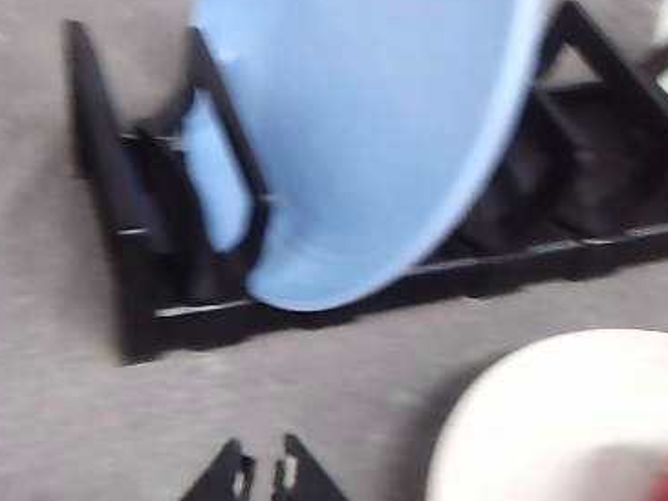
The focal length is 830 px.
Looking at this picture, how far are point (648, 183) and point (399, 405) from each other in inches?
6.05

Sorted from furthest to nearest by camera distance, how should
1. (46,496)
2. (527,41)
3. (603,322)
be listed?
(603,322), (46,496), (527,41)

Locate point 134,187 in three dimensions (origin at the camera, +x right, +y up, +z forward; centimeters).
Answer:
(-7.0, 2.2, 28.7)

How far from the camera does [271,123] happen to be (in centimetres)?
37.2

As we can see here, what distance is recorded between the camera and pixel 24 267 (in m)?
0.35

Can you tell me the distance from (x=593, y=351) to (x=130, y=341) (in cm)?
18.8

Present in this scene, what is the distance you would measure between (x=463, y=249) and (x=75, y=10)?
26.8cm

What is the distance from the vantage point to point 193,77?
0.36m

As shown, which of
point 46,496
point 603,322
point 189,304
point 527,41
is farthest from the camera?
point 603,322

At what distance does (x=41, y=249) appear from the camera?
35.7 cm

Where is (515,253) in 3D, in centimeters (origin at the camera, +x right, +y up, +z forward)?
(8.0, -0.1, 37.7)

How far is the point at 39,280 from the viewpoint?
34.6cm

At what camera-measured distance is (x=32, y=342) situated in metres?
0.33

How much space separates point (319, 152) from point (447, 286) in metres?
0.09

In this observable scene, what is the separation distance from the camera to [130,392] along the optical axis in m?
0.32

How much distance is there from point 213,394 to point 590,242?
18.5 centimetres

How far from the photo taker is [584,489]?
0.33 m

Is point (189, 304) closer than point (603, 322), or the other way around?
point (189, 304)

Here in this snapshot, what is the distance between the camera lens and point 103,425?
0.31m

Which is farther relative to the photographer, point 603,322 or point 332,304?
point 603,322

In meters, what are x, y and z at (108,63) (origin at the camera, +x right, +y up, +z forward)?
(-0.123, 0.103, 0.448)

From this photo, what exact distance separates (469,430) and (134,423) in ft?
0.42

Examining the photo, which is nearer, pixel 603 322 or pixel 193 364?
pixel 193 364
